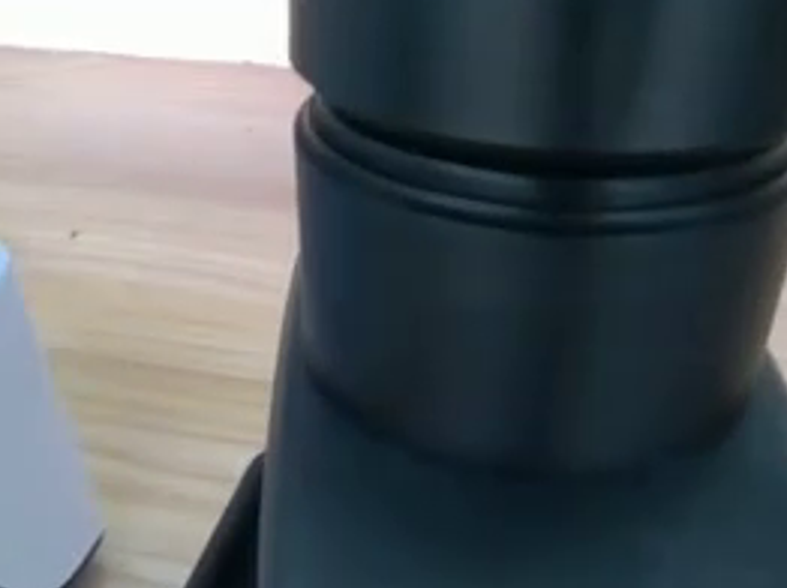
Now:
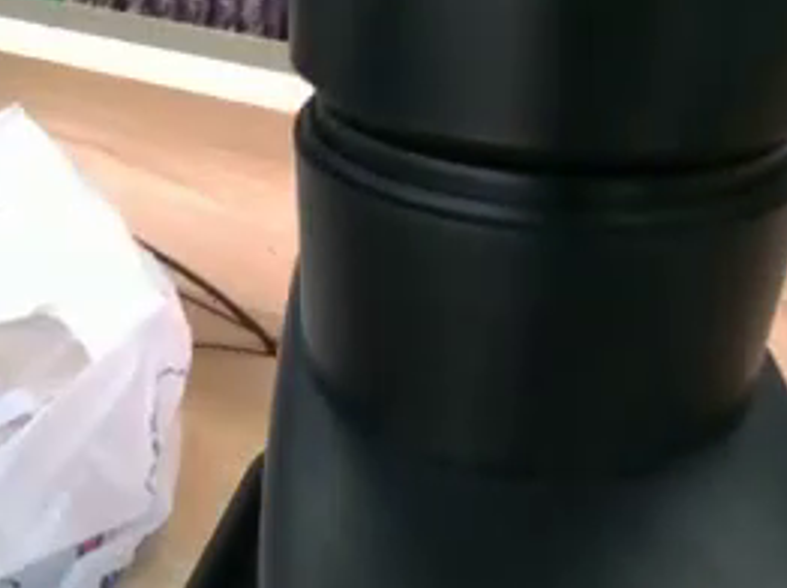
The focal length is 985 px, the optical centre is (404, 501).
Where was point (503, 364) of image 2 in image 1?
on the gripper
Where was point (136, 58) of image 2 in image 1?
out of view
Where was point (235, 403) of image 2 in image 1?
out of view
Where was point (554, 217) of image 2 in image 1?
on the gripper
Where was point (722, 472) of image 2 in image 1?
on the gripper
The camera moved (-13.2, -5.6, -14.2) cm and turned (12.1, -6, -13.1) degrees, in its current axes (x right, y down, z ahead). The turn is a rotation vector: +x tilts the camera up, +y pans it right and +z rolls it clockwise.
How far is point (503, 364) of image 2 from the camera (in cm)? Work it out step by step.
Same point in image 1: it moves with the camera, so can't triangulate
Depth ≈ 6.5 cm
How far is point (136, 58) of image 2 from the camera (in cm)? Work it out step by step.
Same point in image 1: out of view, so can't triangulate
Depth ≈ 52.5 cm
